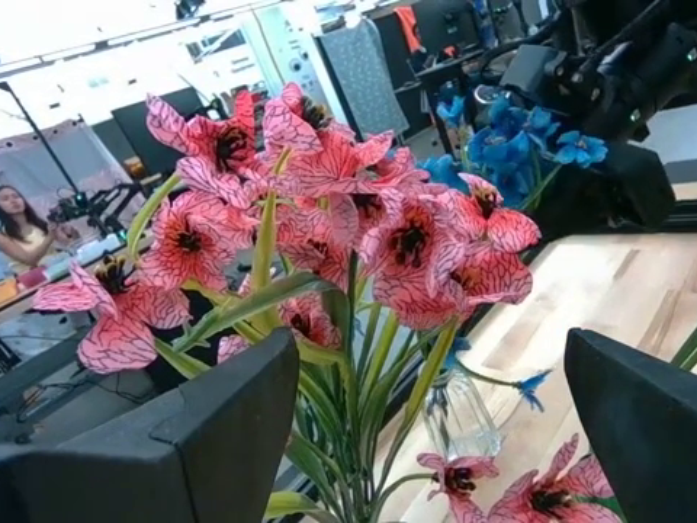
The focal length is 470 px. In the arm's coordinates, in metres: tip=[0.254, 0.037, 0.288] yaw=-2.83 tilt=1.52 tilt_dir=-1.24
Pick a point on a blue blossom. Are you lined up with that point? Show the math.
Blue blossom: at (583, 150)
Going straight down, the gripper lands: below the image
Error right in the image ≈ 0.105 m
Error up in the image ≈ 0.202 m
Image right, in the arm's axes = (cos(yaw), sin(yaw)) = (cos(-2.83), sin(-2.83)) = (-0.952, -0.307)
Image up, in the arm's axes = (-sin(yaw), cos(yaw)) = (0.307, -0.952)
Move = error right × image right + error up × image up = 0.105 × (-0.952, -0.307) + 0.202 × (0.307, -0.952) = (-0.038, -0.225) m
Target = tip + move = (0.254, 0.037) + (-0.038, -0.225) = (0.216, -0.188) m
Distance to move = √((-0.038)² + (-0.225)²) = 0.228 m
Lined up (within 0.02 m)? 0.228 ≥ 0.02, so no
